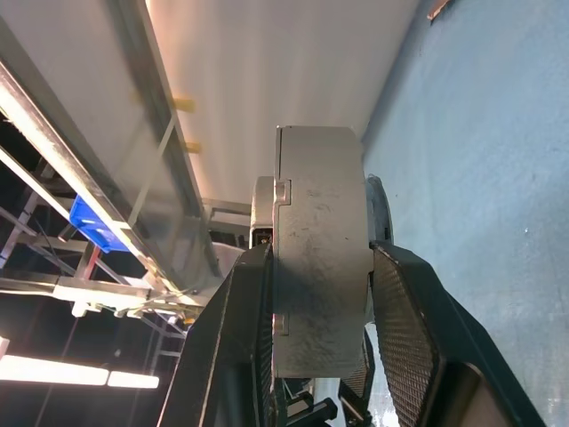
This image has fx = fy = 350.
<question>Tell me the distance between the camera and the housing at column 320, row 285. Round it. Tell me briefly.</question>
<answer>Estimated at 4in.</answer>
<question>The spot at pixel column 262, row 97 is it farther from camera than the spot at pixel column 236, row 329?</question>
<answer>yes</answer>
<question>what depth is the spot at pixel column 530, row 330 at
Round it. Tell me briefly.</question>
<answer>Somewhere near 8in.</answer>
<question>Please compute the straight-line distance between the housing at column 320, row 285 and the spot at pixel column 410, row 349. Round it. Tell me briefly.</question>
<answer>Best guess: 1in.</answer>
